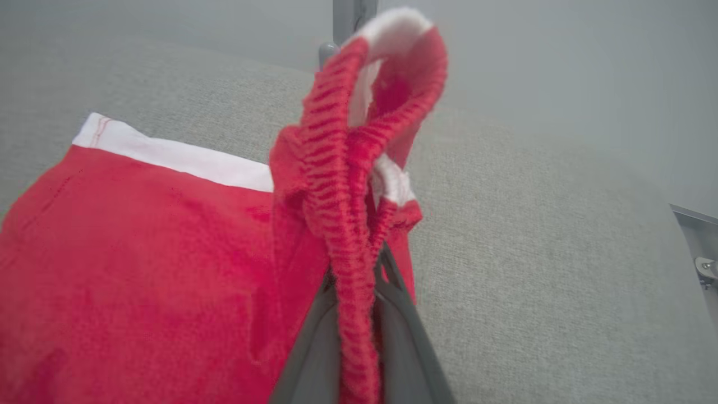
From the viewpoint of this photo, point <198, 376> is 5.2 in away.
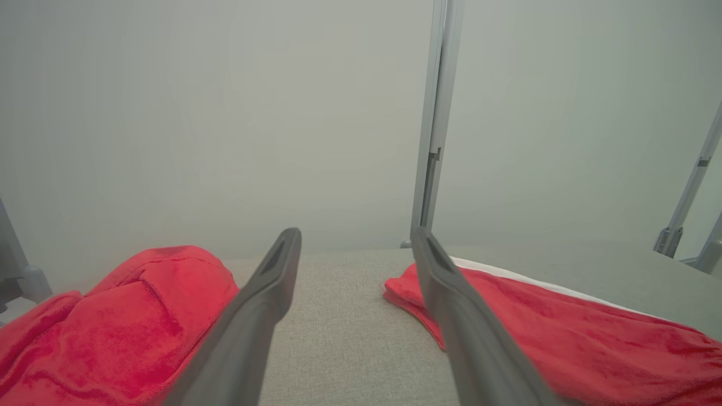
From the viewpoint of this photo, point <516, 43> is 25.5 in away.
